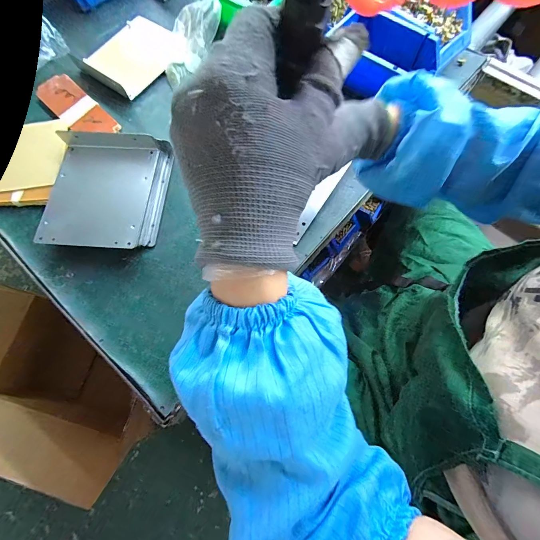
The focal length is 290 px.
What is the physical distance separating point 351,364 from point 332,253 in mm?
437

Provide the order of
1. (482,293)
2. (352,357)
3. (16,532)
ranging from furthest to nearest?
(16,532), (352,357), (482,293)

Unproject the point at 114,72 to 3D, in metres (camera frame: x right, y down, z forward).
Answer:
(-0.262, -0.333, 0.482)

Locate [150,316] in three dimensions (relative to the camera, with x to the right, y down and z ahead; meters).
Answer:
(-0.158, 0.062, 0.379)

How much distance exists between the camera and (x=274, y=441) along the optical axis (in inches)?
5.53

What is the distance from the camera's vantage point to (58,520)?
86.7cm

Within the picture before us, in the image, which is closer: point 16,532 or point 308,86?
point 308,86

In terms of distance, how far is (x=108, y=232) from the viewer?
385mm

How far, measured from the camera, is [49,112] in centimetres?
46.8

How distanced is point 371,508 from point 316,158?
19.1 cm

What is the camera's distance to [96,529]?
0.89m

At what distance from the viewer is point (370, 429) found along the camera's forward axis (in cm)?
33.3

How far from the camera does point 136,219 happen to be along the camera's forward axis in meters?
0.39

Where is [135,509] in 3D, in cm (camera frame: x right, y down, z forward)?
(-44.6, 79.7, 95.4)

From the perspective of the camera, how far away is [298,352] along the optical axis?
14.1 cm

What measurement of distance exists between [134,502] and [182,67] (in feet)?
4.13

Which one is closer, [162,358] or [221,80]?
[221,80]

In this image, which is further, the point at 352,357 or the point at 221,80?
the point at 352,357

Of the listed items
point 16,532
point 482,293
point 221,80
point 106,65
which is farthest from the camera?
point 16,532

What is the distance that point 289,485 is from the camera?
0.15m

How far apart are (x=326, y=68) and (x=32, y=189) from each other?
0.47 meters

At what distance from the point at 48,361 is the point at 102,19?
0.96 metres

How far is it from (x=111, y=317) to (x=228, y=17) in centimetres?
51.6
